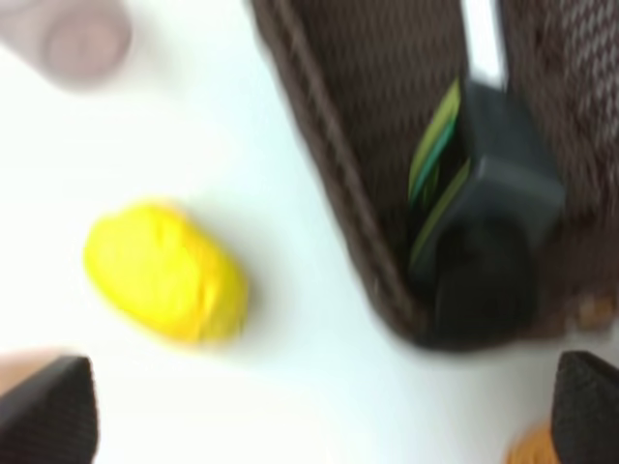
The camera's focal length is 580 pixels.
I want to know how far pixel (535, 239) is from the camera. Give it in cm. 20.4
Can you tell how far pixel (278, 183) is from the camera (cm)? 31.2
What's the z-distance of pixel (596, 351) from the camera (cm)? 30.2
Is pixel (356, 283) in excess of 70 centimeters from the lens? No
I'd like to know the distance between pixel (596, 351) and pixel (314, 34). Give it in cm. 22.4
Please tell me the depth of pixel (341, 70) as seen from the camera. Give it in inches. 12.6
